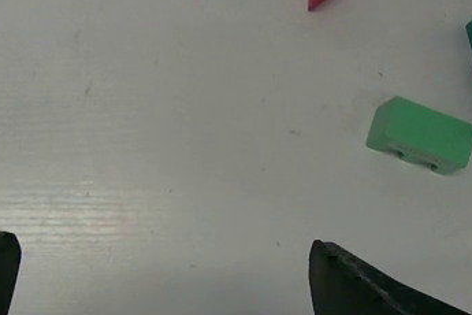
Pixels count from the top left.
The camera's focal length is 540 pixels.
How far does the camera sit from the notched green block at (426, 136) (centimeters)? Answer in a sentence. The distance from the camera to the notched green block at (426, 136) is 34.4 centimeters.
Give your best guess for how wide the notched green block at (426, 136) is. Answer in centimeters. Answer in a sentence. From the image, the width of the notched green block at (426, 136) is estimated at 3.5 centimeters.
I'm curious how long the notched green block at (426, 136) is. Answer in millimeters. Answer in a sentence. Physically, the notched green block at (426, 136) is about 64 millimeters in length.
